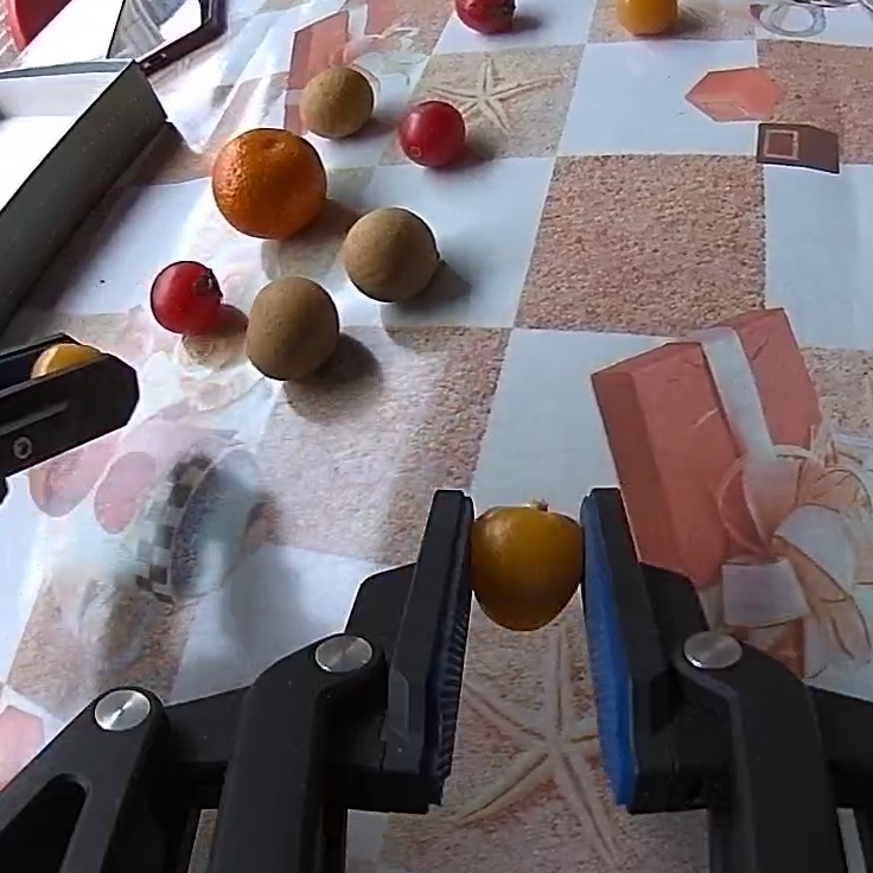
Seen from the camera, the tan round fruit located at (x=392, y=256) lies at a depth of 19 cm.
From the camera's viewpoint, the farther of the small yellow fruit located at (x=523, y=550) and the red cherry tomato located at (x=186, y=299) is the red cherry tomato.
